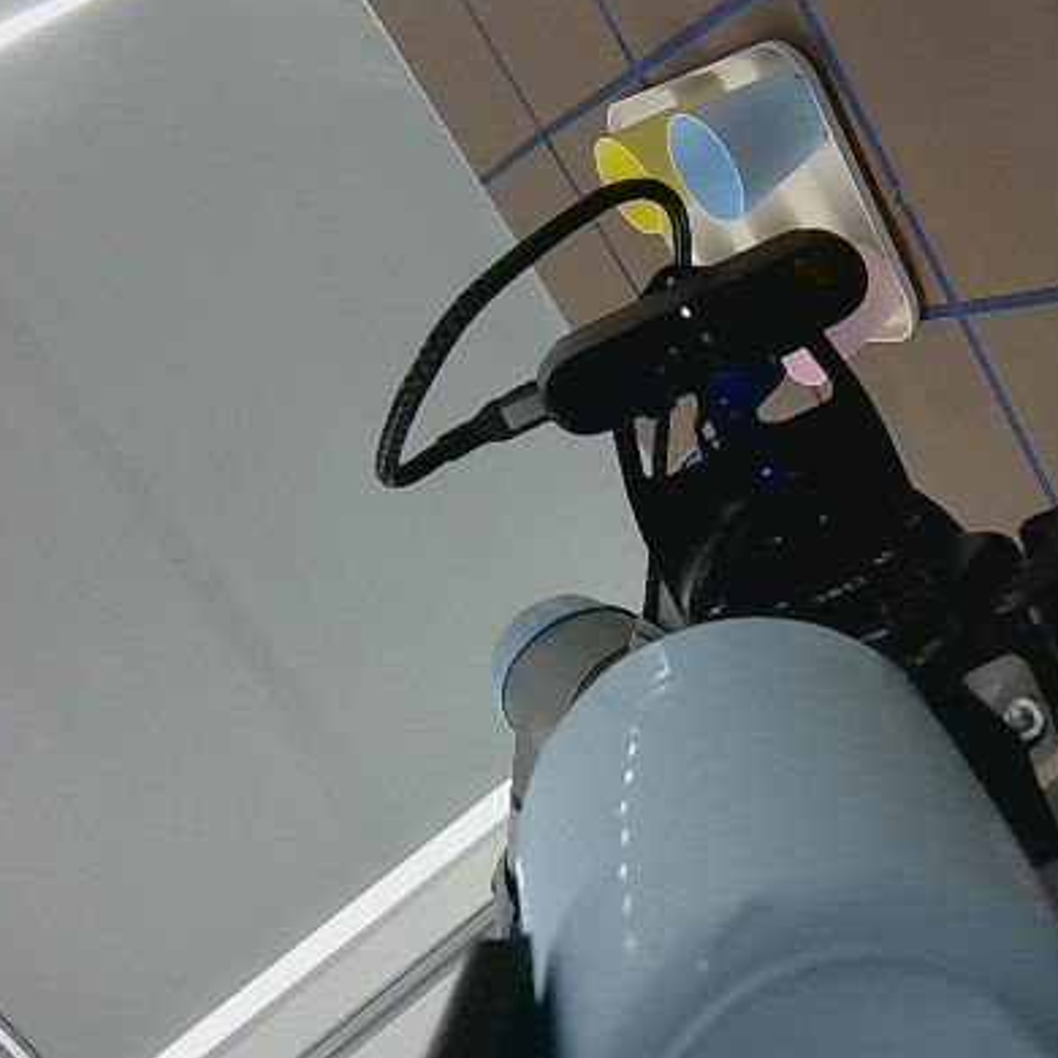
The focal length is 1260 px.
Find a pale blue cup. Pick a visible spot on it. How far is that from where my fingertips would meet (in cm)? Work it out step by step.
Where the fingertips would meet: at (806, 991), depth ≈ 16.0 cm
Pale blue cup: at (741, 142), depth ≈ 78.7 cm
Ahead = object depth - fingertip depth = 78.7 - 16.0 = 62.7 cm
Right of the fingertips ≈ 0.6 cm
Down from the fingertips ≈ -30.4 cm
Straight-line distance = √(ahead² + right² + down²) = √(62.7² + 0.6² + (-30.4)²) = 69.7 cm
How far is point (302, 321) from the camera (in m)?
1.980
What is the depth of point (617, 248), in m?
1.232
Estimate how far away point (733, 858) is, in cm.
14.7
